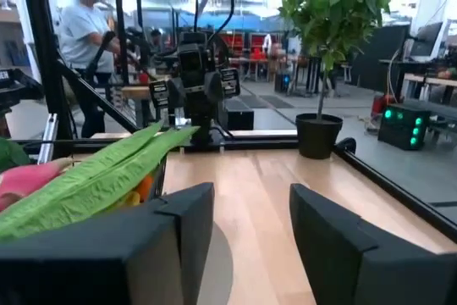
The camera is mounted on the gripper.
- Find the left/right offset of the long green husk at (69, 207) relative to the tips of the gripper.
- Left: 16.8 cm
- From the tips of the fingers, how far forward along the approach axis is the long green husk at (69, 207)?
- 14.0 cm
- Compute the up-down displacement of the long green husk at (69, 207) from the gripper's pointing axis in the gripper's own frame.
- Down: 9.1 cm
